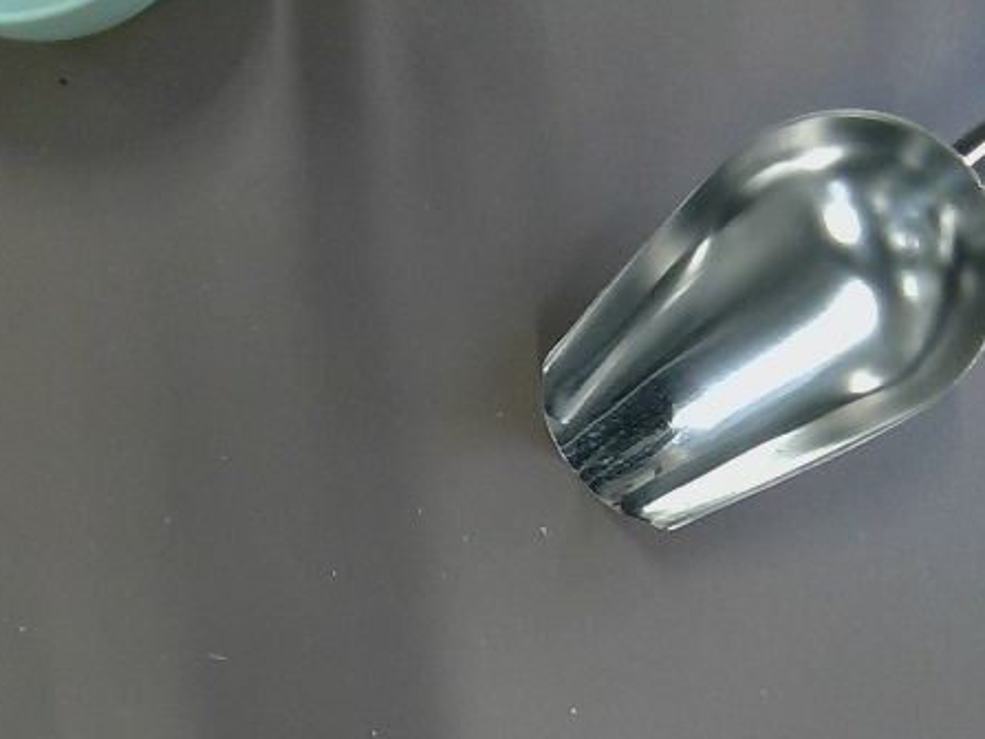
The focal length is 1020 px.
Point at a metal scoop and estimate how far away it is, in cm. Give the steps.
Pixel: (778, 307)
Edges: (786, 123), (972, 362)
Span in pixels = sqrt((972 - 786)^2 + (362 - 123)^2) = 303 px
True span: about 9.2 cm
Depth = focal length * true span / span in pixels = 1020 * 9.2 / 303 = 31.0 cm
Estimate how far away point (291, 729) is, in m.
0.361
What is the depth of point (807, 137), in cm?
31.2
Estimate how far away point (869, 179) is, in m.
0.314
